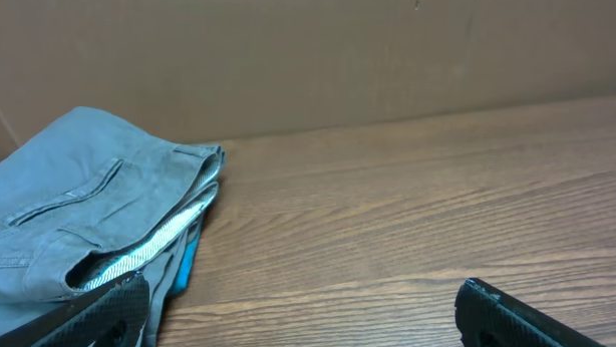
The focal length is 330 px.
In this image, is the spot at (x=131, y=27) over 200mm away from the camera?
yes
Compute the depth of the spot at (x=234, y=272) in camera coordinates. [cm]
~32.8cm
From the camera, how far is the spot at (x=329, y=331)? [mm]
~265mm
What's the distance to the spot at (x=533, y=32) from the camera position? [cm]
~57.5cm
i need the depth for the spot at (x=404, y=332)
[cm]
~26.0cm
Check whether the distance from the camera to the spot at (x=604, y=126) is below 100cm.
yes
